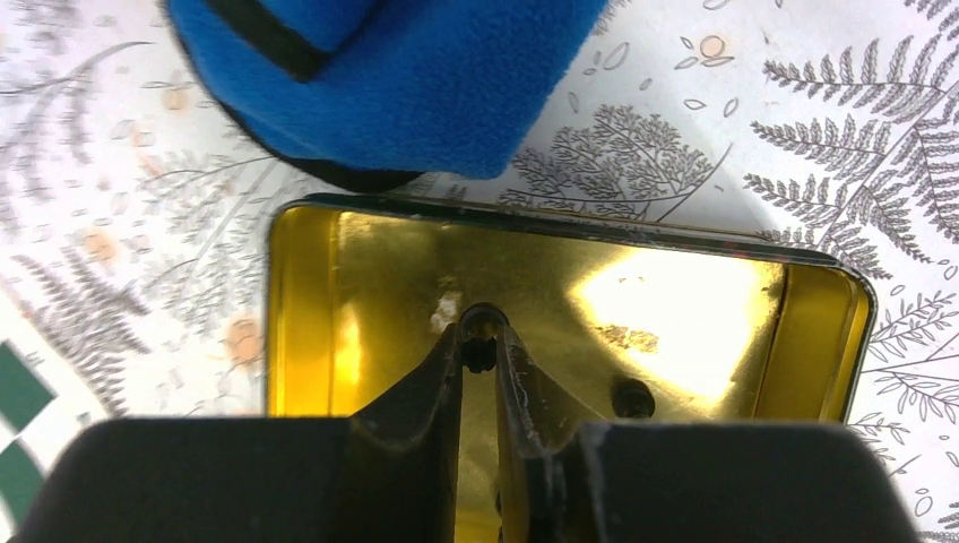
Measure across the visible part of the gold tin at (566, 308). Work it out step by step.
Actual span: about 16.9 cm
Endpoints: (268, 304), (872, 313)
Span in the image = sqrt((872 - 268)^2 + (313 - 304)^2) = 604 px
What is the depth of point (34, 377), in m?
0.237
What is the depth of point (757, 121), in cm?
16.9
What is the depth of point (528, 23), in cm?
9.4
